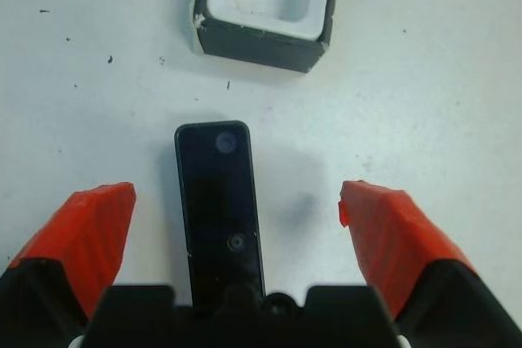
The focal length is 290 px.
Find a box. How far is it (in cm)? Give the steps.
Position in the image: (256, 43)
Edges: (191, 0), (332, 18)
Apparent span = √((332 - 191)² + (18 - 0)²) = 142 px
Real span ≈ 4.8 cm
Distance = focal length × real span / apparent span = 290 × 4.8 / 142 = 9.8 cm
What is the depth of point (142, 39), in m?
0.116
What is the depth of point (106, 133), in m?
0.117
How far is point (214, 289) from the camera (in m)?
0.111
